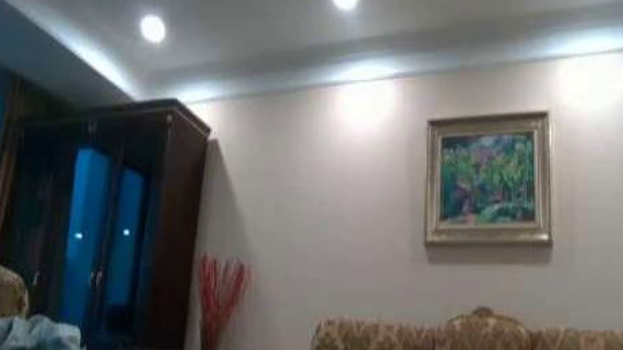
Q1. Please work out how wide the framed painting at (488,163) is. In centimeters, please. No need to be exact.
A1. 75 cm

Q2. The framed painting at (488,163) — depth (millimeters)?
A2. 2789 mm

